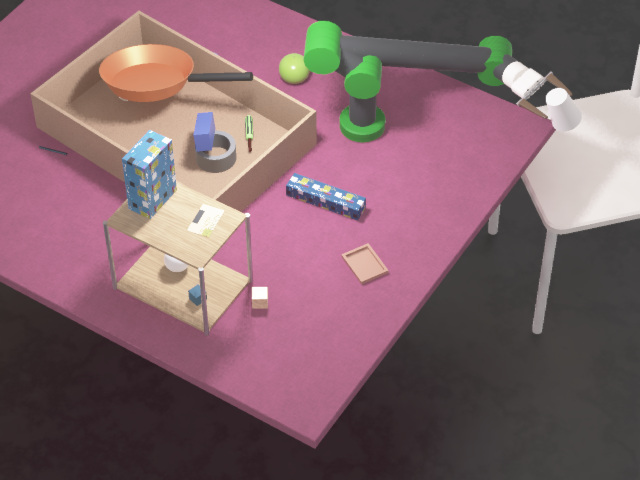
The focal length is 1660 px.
What's the distance to the spot at (515, 51) from the camera position?

5.38 m.

Is distance camera to the block at (259, 297) smaller than 5 m?

Yes.

I need to know: is the cup at (563, 110) over 8 m from the camera?

No.

